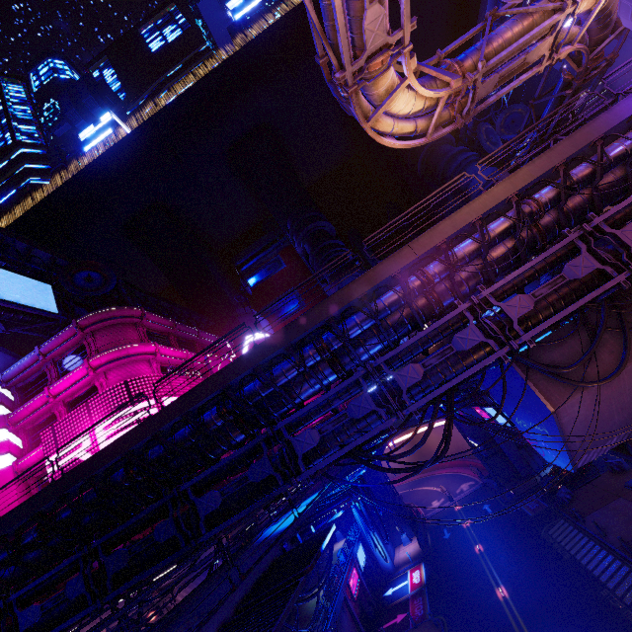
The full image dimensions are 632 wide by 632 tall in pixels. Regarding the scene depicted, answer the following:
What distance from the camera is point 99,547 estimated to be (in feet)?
46.3

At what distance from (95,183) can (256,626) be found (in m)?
71.4

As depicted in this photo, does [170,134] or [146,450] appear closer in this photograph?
[146,450]

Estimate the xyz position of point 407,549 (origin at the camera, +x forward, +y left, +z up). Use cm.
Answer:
(3841, -1110, -2838)

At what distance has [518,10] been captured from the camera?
13.1 m

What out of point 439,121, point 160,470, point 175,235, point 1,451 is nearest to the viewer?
point 160,470

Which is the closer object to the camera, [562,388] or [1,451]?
[562,388]

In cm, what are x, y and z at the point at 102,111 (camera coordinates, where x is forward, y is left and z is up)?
(7388, 4998, 4790)

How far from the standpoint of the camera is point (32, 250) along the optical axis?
32781 millimetres

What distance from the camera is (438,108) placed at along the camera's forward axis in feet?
44.9

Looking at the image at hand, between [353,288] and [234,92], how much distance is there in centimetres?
5892

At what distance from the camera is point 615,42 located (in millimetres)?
31141

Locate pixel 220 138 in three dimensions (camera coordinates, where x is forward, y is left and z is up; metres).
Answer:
(56.66, 17.09, 31.78)

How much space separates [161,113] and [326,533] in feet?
234

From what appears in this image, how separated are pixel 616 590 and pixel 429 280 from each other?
72.4ft

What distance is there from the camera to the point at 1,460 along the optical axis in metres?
28.7

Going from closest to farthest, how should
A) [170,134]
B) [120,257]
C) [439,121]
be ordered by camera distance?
[439,121] < [170,134] < [120,257]

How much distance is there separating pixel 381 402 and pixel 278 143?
210ft

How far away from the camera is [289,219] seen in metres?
57.8

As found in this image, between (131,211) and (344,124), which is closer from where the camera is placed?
(131,211)

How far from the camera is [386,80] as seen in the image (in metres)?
11.7

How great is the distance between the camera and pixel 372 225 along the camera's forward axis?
70.6 metres

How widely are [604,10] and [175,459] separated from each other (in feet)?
94.1
